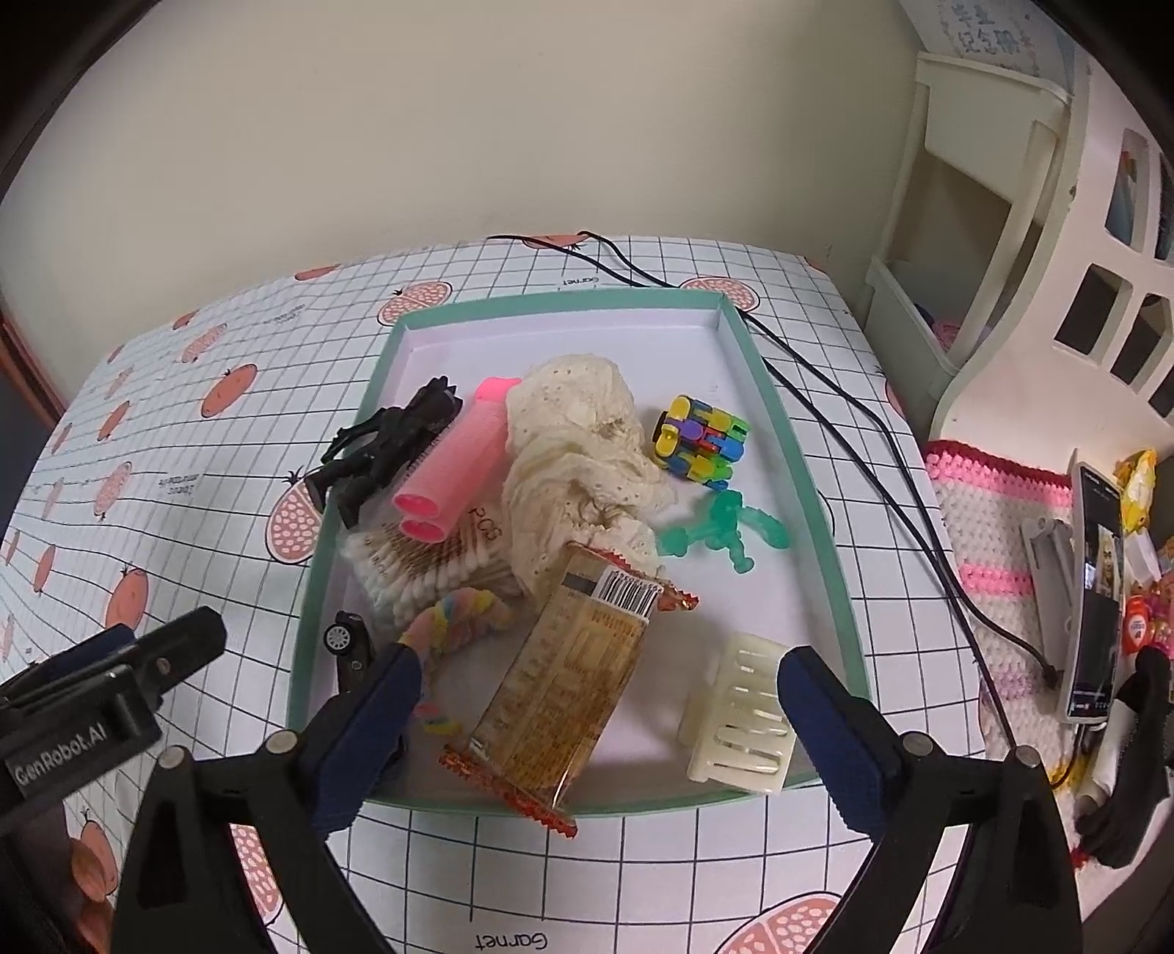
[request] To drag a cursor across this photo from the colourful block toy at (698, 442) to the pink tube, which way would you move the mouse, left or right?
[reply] left
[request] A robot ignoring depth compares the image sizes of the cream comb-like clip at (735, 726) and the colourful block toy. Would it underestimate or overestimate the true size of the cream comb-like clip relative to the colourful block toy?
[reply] overestimate
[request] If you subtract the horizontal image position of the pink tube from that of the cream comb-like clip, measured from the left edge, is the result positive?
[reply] yes
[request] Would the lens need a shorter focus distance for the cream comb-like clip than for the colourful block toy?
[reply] yes
